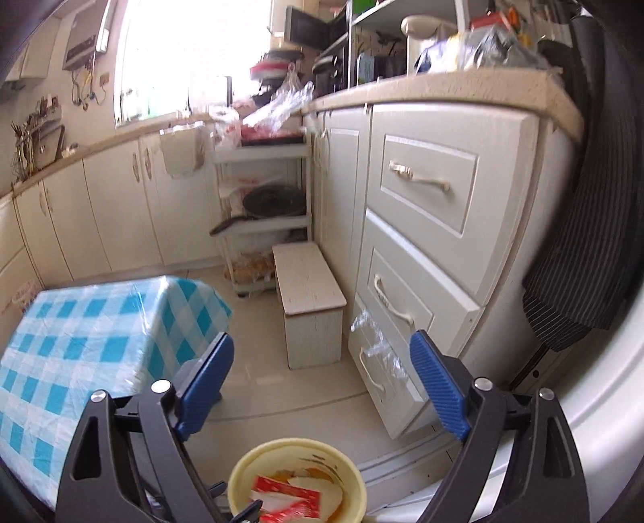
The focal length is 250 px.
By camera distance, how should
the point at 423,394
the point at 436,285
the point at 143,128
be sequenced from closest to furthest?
the point at 436,285
the point at 423,394
the point at 143,128

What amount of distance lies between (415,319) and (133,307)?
500 millimetres

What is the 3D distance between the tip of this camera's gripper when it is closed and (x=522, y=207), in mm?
223

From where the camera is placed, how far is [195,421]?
6.6 centimetres

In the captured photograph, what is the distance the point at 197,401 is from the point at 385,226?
0.423 m

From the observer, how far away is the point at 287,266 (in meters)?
0.804

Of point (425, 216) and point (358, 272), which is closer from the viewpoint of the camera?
point (425, 216)

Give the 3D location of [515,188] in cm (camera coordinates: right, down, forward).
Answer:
(18.4, -7.7, 17.3)

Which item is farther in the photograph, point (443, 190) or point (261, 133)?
point (261, 133)

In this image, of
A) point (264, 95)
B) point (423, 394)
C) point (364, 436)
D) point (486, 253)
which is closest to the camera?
point (486, 253)

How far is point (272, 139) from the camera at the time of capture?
0.759 metres

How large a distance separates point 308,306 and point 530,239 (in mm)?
534

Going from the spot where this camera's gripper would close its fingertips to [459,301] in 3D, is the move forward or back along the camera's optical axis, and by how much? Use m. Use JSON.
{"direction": "forward", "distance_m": 0.143}

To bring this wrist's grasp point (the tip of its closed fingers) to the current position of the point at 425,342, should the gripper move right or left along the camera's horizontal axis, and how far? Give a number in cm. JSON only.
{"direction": "right", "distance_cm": 4.4}

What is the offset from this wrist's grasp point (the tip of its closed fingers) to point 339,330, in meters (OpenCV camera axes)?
(0.049, 0.144, 0.591)

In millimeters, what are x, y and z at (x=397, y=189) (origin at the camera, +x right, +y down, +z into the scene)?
(122, -130, 379)

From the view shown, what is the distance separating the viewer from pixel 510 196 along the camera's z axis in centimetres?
17.9

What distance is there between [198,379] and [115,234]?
1349mm

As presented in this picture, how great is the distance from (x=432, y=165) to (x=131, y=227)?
4.204ft

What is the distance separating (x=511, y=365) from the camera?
0.497 meters

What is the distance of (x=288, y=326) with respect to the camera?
0.664m

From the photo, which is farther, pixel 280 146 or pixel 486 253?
pixel 280 146

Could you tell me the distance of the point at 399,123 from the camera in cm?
32.8

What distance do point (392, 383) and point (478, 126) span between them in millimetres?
478

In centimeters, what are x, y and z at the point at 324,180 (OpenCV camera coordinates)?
(0.6, -28.9, 77.1)

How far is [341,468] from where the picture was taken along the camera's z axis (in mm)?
337

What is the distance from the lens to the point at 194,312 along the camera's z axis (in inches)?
20.30
